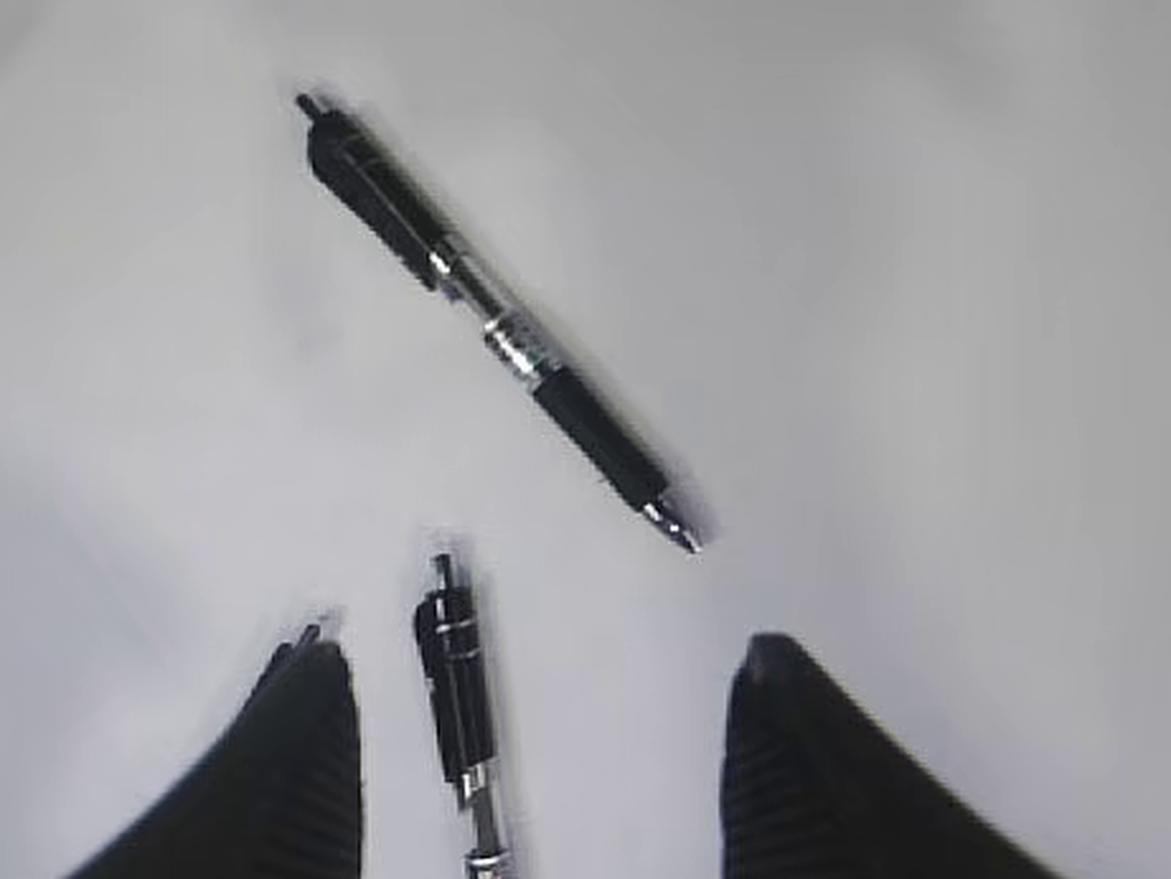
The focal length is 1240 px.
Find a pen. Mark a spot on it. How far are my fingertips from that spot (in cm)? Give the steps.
Where the fingertips would meet: at (533, 676), depth ≈ 12.1 cm
Pen: at (351, 163), depth ≈ 30.4 cm
Ahead = object depth − fingertip depth = 30.4 − 12.1 = 18.3 cm
Right of the fingertips ≈ -4.6 cm
Down from the fingertips ≈ -8.7 cm
Distance = √(ahead² + right² + down²) = √(18.3² + (-4.6)² + (-8.7)²) = 20.8 cm
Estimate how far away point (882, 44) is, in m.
0.28
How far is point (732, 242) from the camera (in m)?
0.29
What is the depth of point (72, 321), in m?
0.33
